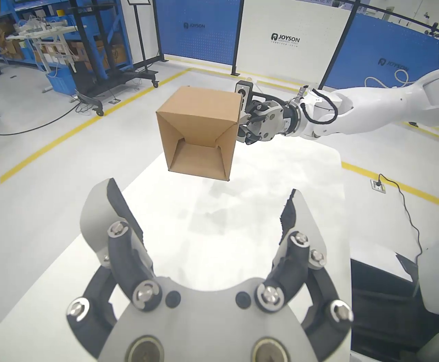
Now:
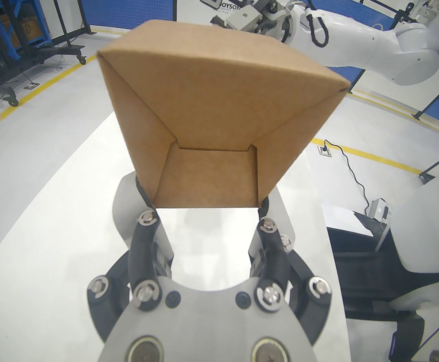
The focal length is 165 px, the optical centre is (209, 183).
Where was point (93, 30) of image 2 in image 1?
[166, 58]
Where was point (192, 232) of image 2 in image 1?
[229, 232]
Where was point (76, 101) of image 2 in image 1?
[147, 117]
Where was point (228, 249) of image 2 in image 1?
[255, 250]
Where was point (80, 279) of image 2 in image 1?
[151, 244]
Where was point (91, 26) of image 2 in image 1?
[164, 54]
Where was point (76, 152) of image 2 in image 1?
[155, 160]
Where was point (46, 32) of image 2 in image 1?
[129, 58]
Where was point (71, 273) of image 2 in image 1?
[146, 240]
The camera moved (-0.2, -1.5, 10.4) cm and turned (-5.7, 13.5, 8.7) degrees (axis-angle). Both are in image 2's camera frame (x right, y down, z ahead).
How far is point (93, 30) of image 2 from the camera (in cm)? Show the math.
Match in image 1: (166, 58)
Lens distortion: too large to triangulate
Estimated depth: about 248.2 cm
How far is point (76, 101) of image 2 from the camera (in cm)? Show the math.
Match in image 1: (147, 117)
Lens distortion: too large to triangulate
Estimated depth: about 141.2 cm
